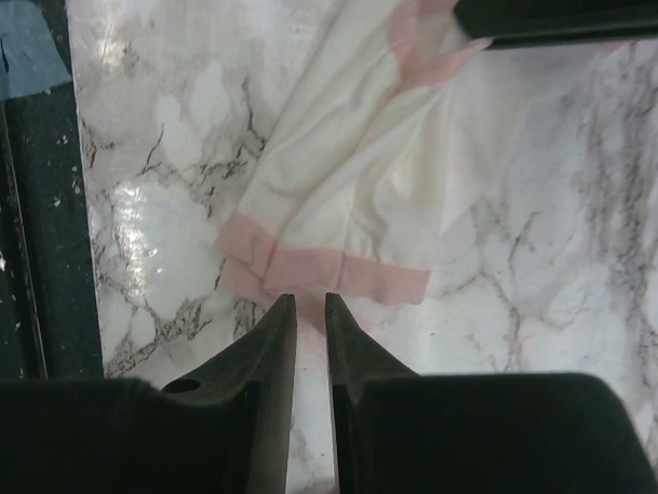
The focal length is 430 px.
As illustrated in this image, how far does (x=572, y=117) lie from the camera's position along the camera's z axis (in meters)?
0.195

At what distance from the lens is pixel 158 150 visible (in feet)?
0.528

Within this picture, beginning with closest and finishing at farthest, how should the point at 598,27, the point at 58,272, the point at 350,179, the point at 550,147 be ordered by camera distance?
the point at 598,27, the point at 350,179, the point at 58,272, the point at 550,147

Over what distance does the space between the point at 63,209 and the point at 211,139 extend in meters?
0.064

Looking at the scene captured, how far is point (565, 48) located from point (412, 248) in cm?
11.6

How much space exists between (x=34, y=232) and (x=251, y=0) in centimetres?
12.2

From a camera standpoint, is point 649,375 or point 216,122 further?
point 649,375

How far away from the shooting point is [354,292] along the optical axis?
15.5 centimetres

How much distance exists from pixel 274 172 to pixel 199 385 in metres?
0.096

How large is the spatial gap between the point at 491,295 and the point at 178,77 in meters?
0.171

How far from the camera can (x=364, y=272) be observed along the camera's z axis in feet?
0.498

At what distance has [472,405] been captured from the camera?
3.3 cm

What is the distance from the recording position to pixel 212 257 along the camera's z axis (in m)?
0.176

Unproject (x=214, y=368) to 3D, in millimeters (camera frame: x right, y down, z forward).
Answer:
(-23, 24, 84)

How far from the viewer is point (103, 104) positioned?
0.153 meters

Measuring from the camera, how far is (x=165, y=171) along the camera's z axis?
0.536 ft

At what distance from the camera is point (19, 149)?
15.6 centimetres

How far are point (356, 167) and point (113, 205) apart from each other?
9.4cm

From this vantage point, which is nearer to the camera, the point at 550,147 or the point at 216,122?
the point at 216,122

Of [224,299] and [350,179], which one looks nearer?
[350,179]

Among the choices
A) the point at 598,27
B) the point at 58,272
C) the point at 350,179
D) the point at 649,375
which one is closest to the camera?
the point at 598,27

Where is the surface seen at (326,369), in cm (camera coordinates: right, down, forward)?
(-0.1, 5.8, 20.2)

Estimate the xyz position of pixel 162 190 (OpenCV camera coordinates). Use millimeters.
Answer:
(-65, -22, 165)
